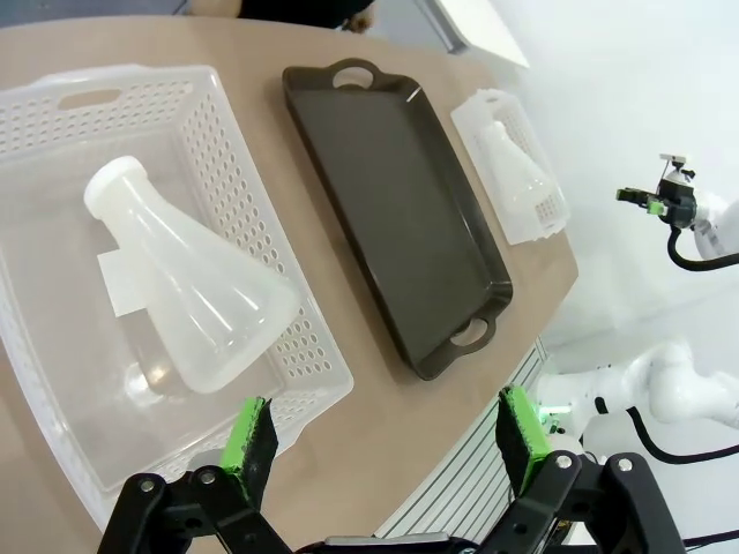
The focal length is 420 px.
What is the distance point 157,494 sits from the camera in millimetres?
82

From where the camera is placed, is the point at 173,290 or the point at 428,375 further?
the point at 428,375

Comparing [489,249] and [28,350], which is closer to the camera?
[28,350]

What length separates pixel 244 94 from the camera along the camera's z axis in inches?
16.11

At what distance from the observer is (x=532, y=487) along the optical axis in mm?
81

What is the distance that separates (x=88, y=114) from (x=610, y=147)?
172.1cm

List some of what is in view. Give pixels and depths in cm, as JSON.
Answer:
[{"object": "white label", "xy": [117, 283], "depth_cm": 27.8}]

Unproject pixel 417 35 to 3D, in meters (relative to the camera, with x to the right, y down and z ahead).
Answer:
(0.224, -1.155, 1.704)

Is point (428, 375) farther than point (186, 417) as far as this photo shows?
Yes

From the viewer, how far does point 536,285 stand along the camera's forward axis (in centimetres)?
78.0

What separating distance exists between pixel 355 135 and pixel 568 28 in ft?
4.659

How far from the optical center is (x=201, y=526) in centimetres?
8.9

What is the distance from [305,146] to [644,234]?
1591 mm

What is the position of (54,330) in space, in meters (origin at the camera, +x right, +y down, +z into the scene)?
(-0.224, 0.034, 0.237)

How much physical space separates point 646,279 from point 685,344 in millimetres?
882

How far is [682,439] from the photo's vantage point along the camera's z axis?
56.04 inches

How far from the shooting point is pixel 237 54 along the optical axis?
41.6cm

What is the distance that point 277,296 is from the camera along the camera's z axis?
27.8 centimetres
